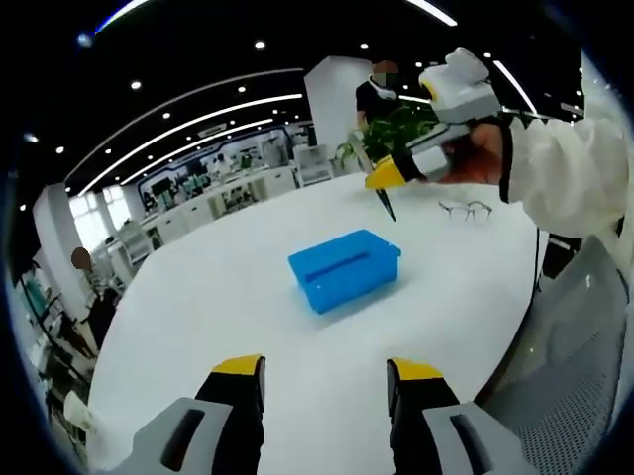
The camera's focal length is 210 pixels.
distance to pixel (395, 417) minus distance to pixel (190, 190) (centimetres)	-419.6
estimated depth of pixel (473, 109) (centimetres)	11.8
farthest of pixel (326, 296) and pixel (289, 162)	pixel (289, 162)
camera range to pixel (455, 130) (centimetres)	13.9
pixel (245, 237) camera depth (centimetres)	65.1
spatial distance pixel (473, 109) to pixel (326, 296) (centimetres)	29.5
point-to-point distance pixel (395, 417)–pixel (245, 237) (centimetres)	67.1
